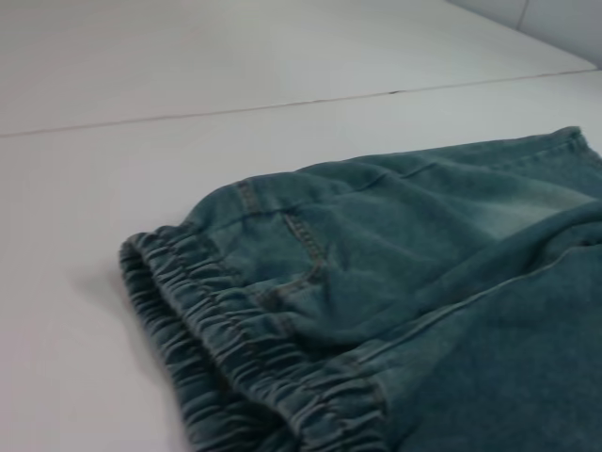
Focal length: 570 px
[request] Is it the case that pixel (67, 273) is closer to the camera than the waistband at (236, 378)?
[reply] nope
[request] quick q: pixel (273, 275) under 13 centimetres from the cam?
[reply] nope
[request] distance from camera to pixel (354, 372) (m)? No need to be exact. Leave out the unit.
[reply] 0.25
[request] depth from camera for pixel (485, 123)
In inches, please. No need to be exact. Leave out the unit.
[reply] 24
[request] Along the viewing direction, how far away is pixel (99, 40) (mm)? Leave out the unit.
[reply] 631
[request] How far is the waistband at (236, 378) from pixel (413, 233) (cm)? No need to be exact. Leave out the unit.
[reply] 19
